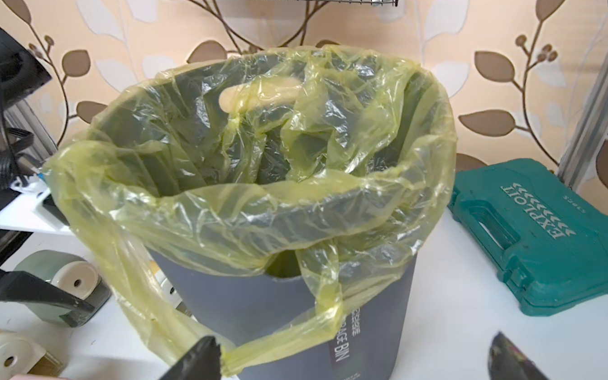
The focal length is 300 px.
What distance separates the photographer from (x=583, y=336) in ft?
1.028

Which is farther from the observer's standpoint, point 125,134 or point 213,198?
point 125,134

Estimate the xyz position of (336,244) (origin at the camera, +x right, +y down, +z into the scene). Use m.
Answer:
(0.018, 0.025, 0.153)

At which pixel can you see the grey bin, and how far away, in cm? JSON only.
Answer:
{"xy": [289, 317], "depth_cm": 16.5}

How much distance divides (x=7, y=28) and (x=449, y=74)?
829 mm

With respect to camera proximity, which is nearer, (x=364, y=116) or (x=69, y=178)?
(x=69, y=178)

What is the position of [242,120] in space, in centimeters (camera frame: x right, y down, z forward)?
(-5.4, -6.1, 29.8)

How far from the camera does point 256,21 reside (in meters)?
0.542

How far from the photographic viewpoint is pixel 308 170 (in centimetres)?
29.8

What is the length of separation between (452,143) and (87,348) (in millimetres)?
484

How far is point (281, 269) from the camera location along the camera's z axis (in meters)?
0.155

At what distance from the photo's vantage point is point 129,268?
0.204 meters

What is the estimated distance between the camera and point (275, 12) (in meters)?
0.526

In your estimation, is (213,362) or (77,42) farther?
(77,42)

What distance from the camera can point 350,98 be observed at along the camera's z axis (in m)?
0.239

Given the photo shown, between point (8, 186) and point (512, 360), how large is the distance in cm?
37.5

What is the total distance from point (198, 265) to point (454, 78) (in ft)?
1.703

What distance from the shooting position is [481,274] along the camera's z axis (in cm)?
39.8
